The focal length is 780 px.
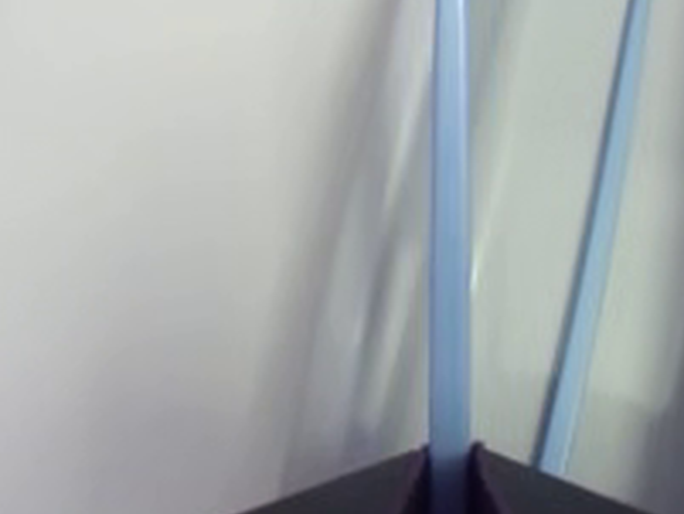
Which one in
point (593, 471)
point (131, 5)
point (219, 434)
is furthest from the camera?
point (131, 5)

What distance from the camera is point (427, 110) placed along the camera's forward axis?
14.3 centimetres

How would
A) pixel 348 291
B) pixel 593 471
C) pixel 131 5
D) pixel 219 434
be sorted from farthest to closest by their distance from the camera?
pixel 131 5, pixel 219 434, pixel 593 471, pixel 348 291

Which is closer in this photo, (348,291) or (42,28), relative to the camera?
(348,291)

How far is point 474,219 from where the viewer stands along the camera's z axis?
0.18 meters

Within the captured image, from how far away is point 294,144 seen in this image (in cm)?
19.9

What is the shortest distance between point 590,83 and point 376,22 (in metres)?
0.06

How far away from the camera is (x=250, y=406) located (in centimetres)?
18.7

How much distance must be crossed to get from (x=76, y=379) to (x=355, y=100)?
10.5 centimetres

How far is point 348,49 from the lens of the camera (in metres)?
0.20

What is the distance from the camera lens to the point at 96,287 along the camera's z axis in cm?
20.5

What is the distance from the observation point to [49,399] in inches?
7.95

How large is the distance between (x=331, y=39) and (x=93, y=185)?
0.08 m

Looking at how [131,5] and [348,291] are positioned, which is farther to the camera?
[131,5]

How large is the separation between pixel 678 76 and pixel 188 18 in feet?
0.45

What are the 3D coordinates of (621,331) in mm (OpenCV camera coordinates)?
(63, 17, 168)

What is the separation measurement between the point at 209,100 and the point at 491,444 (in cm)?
11.7

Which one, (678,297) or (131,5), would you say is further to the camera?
(131,5)

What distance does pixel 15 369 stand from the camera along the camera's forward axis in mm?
207

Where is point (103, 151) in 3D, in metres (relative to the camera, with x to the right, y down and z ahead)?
(-0.069, -0.030, 0.214)

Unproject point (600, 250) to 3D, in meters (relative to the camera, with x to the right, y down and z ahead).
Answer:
(0.059, -0.002, 0.172)

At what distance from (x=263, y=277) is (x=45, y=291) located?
67mm

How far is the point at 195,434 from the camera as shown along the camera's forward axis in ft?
0.62
